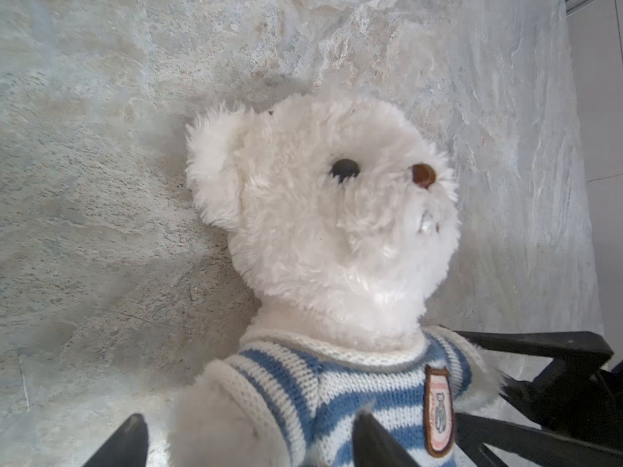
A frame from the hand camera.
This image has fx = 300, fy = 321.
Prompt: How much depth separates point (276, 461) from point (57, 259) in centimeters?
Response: 2.9 cm.

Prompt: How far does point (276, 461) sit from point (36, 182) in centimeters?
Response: 15.2 cm.

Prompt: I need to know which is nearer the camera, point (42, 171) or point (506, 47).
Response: Point (42, 171).

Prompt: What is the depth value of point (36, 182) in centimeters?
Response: 12.0 cm.

